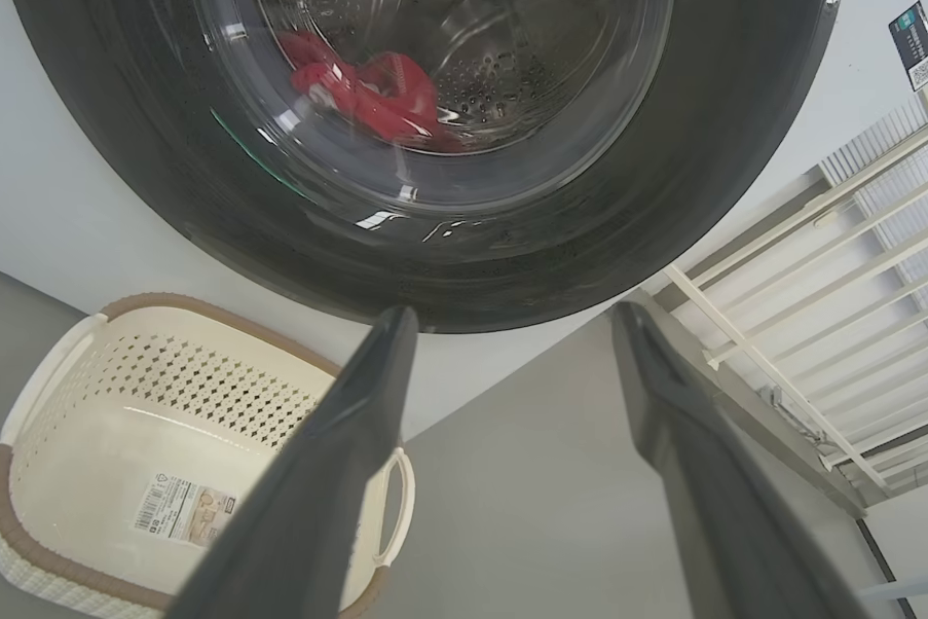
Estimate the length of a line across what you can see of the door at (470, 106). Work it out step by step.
Real size: about 46.5 cm
Edges: (67, 106), (801, 106)
Apparent size = 801 - 67 = 734 px
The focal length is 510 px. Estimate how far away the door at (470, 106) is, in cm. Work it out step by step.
Depth = focal length * real size / apparent size = 510 * 46.5 / 734 = 32.3 cm
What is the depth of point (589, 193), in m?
0.374
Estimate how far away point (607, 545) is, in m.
0.867
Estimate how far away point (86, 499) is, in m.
0.393
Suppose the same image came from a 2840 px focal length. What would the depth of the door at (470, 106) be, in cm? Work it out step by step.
Depth = focal length * real size / apparent size = 2840 * 46.5 / 734 = 179.9 cm
